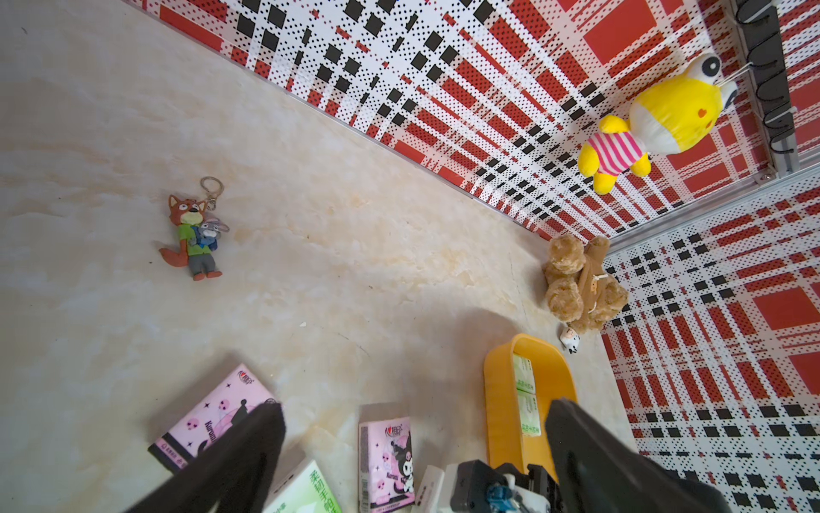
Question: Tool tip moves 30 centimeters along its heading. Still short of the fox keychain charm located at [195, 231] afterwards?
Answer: no

